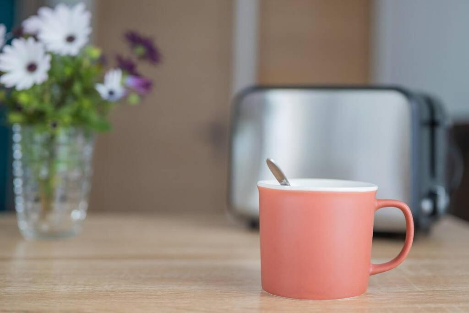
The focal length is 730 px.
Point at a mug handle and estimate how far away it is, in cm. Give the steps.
Position in the image: (408, 236)
Edges: (390, 269), (401, 201)
Span in pixels = √((401 − 390)² + (269 − 201)²) = 69 px
True span ≈ 5.7 cm
Depth = focal length × true span ÷ span in pixels = 730 × 5.7 ÷ 69 = 60.3 cm
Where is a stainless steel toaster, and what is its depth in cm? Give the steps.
Position in the image: (343, 146)
Edges: (232, 133), (446, 157)
Span in pixels = √((446 − 232)² + (157 − 133)²) = 215 px
True span ≈ 25.8 cm
Depth = focal length × true span ÷ span in pixels = 730 × 25.8 ÷ 215 = 87.6 cm
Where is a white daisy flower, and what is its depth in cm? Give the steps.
Position in the image: (64, 28)
Edges: (43, 42), (89, 13)
Span in pixels = √((89 − 43)² + (42 − 13)²) = 54 px
True span ≈ 5.9 cm
Depth = focal length × true span ÷ span in pixels = 730 × 5.9 ÷ 54 = 79.8 cm
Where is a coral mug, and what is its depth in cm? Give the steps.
Position in the image: (320, 237)
Edges: (260, 242), (412, 227)
Span in pixels = √((412 − 260)² + (242 − 227)²) = 153 px
True span ≈ 12.2 cm
Depth = focal length × true span ÷ span in pixels = 730 × 12.2 ÷ 153 = 58.2 cm
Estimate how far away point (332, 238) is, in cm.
58.2
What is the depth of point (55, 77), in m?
0.813
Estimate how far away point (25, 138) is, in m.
0.819
